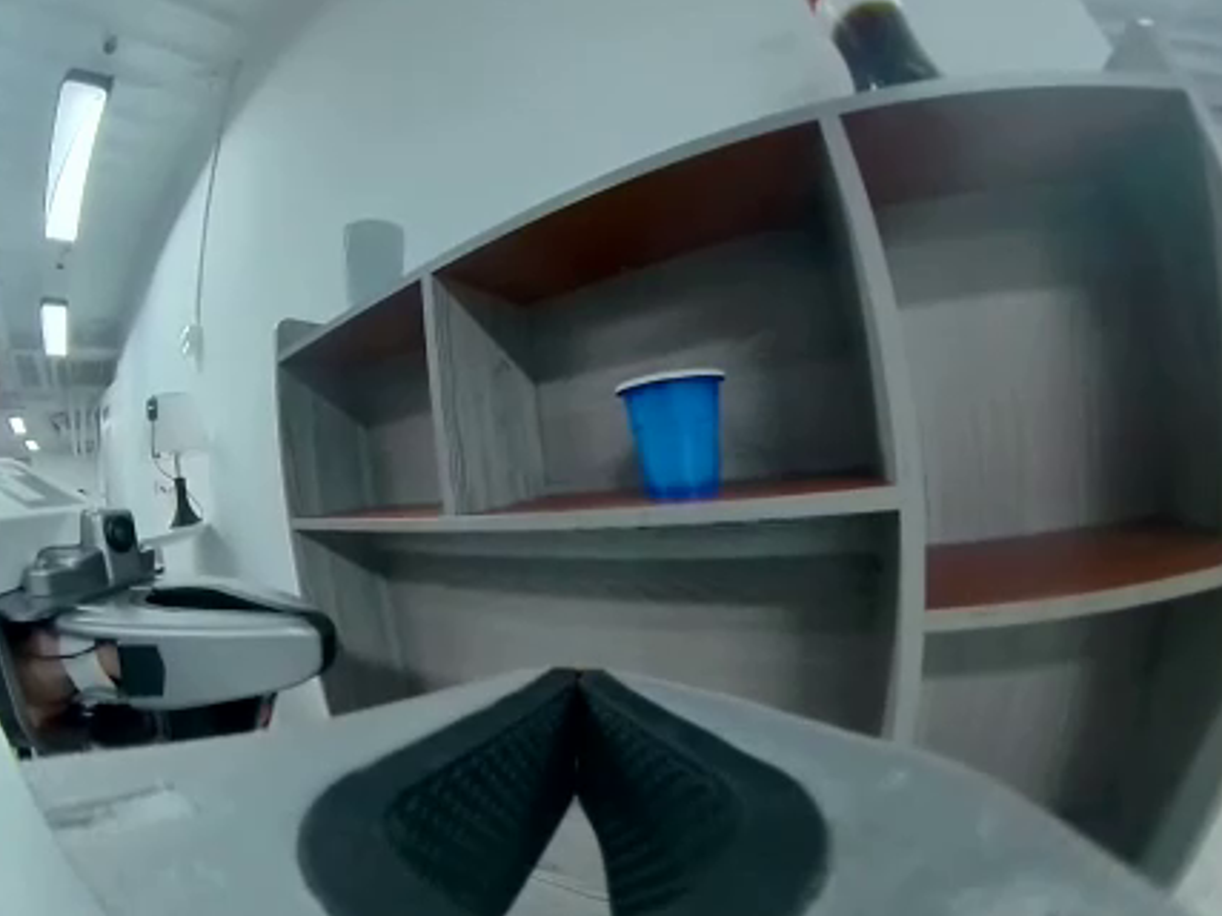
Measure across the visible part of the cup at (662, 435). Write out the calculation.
True span ≈ 5.6 cm
Opposite edges: (631, 435), (719, 435)
Span in the image = 719 - 631 = 88 px
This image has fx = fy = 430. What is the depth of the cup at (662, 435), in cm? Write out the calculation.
Depth = focal length · true span / span in the image = 430 · 5.6 / 88 = 27.4 cm
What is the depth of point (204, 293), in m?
1.092
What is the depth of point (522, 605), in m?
0.466
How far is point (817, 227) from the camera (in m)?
0.300
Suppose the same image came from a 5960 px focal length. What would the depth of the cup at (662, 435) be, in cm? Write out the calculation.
Depth = focal length · true span / span in the image = 5960 · 5.6 / 88 = 379.3 cm
